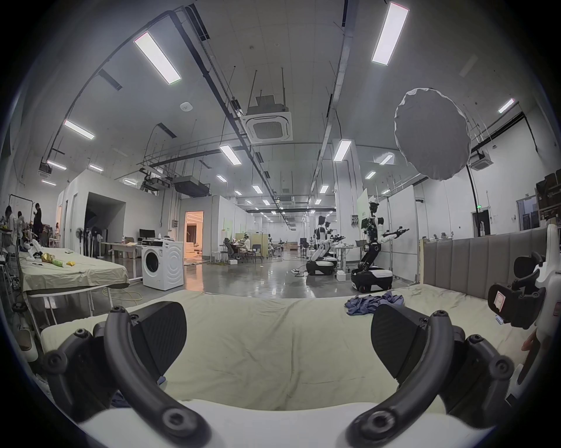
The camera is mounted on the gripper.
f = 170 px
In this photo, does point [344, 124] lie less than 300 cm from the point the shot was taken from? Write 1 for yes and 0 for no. 0
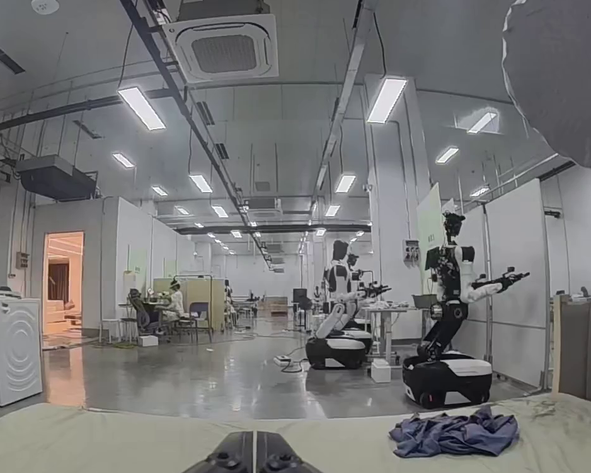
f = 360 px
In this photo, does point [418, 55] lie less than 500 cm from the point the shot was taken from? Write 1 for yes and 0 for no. 0
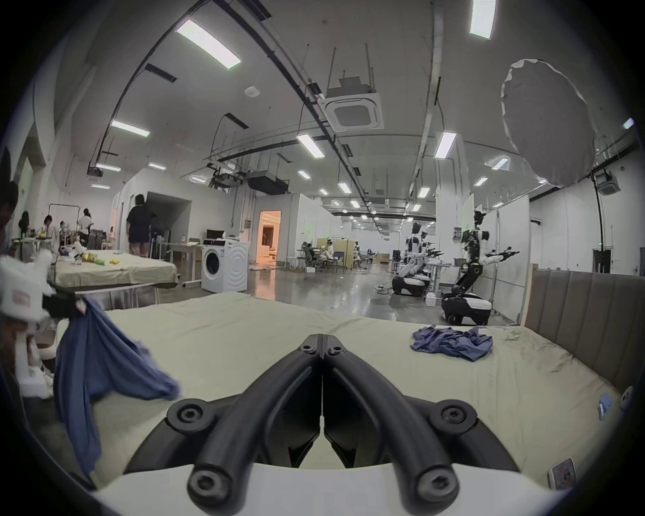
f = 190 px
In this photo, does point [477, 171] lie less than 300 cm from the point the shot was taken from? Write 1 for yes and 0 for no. 0
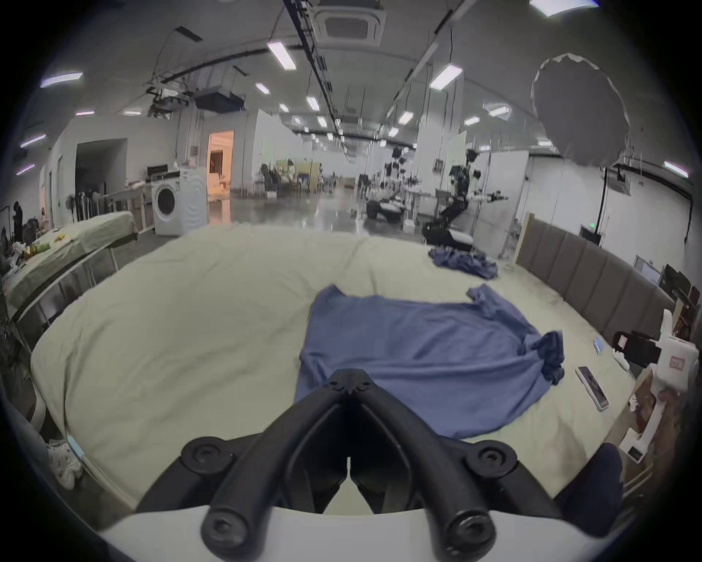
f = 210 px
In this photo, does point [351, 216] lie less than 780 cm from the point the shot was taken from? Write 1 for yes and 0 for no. 1
